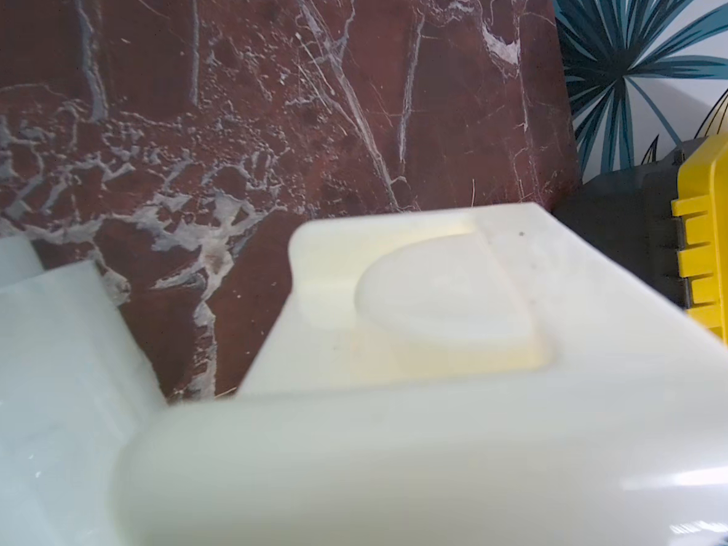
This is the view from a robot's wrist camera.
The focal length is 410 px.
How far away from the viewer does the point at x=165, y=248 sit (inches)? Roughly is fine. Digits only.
8

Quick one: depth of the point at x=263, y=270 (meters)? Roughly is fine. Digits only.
0.24

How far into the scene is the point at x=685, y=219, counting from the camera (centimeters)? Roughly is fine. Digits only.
33

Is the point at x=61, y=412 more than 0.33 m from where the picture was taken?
No

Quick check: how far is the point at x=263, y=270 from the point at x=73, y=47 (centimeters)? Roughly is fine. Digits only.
12

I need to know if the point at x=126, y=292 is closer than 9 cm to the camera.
No

